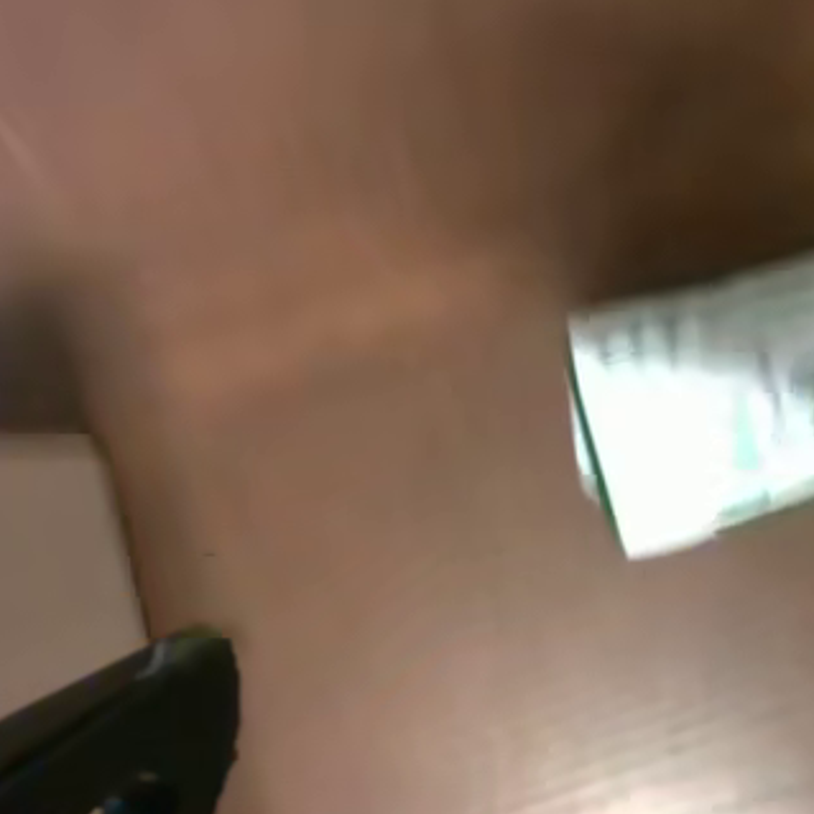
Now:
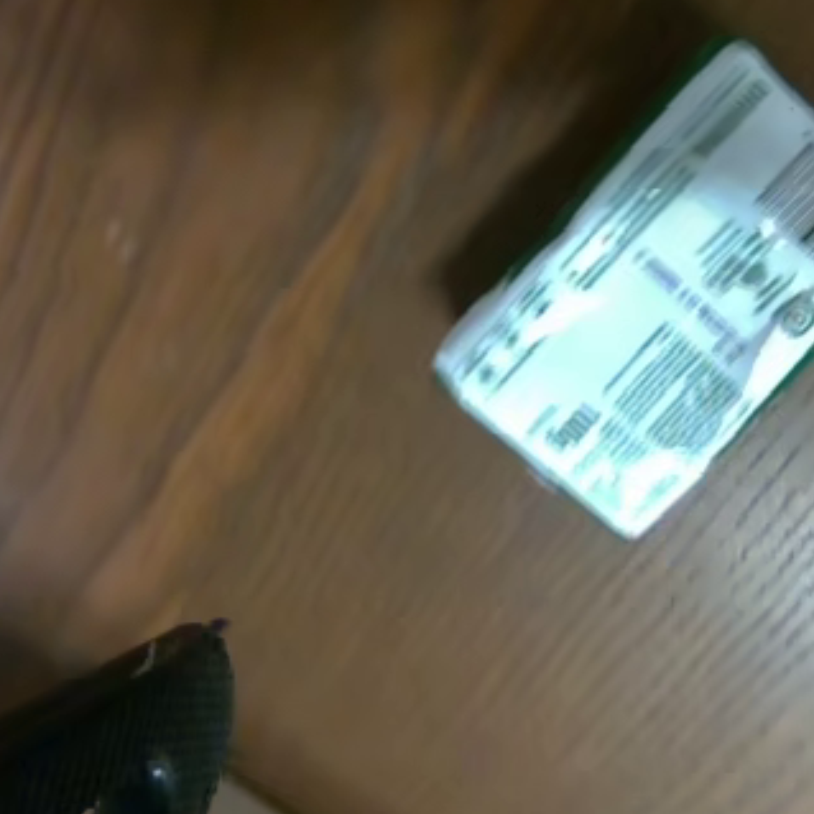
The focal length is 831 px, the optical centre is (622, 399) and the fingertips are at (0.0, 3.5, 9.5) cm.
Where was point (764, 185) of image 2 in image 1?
out of view
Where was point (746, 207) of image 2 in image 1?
out of view
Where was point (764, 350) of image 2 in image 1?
[800, 449]
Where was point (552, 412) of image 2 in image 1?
[632, 403]
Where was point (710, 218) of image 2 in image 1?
out of view
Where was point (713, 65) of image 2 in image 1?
out of view
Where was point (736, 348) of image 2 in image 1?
[783, 435]
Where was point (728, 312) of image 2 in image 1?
[790, 407]
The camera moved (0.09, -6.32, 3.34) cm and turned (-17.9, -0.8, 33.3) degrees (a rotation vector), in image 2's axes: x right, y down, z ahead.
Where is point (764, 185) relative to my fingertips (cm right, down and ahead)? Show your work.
In image 1: out of view, so can't triangulate
Estimated depth ≈ 14.6 cm
Right of the camera = (x − centre x) × depth ÷ focal length = (764 − 622) × 14.6 ÷ 831 = 2.5 cm
Down from the camera = (y − centre y) × depth ÷ focal length = (185 − 399) × 14.6 ÷ 831 = -3.8 cm
Offset = (right, down, depth) − fingertips = (2.5, -3.8, 14.6) − (0.0, 3.5, 9.5) = (2.5, -7.3, 5.1) cm
Would the fingertips close on that exact spot? no
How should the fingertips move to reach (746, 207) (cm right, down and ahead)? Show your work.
In image 1: out of view, so can't triangulate
Estimated depth ≈ 14.7 cm
Right of the camera = (x − centre x) × depth ÷ focal length = (746 − 622) × 14.7 ÷ 831 = 2.2 cm
Down from the camera = (y − centre y) × depth ÷ focal length = (207 − 399) × 14.7 ÷ 831 = -3.4 cm
Offset = (right, down, depth) − fingertips = (2.2, -3.4, 14.7) − (0.0, 3.5, 9.5) = (2.2, -6.9, 5.2) cm
Would the fingertips close on that exact spot? no
